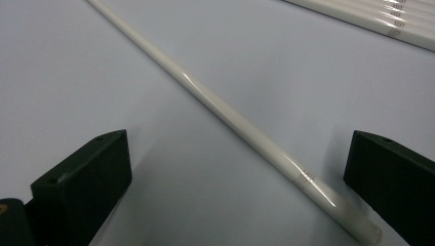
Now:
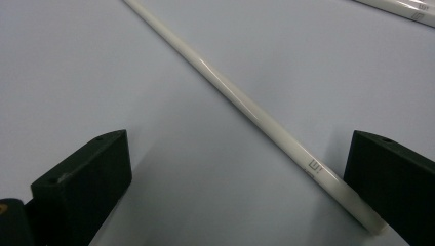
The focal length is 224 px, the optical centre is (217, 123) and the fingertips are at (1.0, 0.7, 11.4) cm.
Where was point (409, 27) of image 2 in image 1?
[386, 43]
